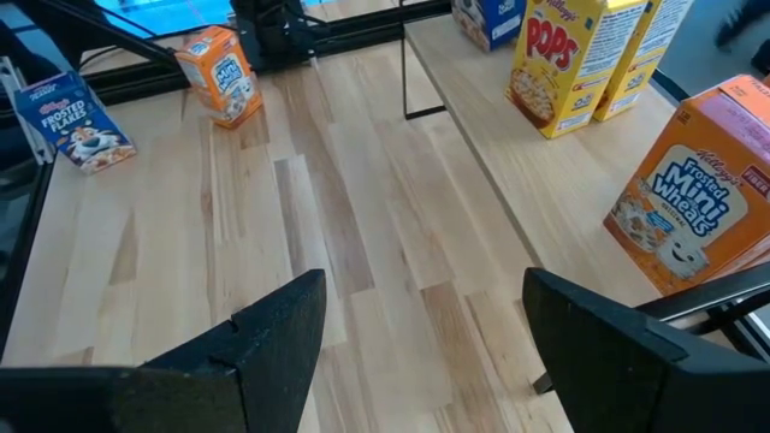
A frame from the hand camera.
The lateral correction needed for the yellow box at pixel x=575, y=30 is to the right.
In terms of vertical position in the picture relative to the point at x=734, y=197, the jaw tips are further down.
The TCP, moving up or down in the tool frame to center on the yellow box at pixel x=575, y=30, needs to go 8.3 cm up.
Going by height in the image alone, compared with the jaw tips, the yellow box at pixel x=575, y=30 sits higher.
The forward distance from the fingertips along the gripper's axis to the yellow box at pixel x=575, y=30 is 21.1 cm.
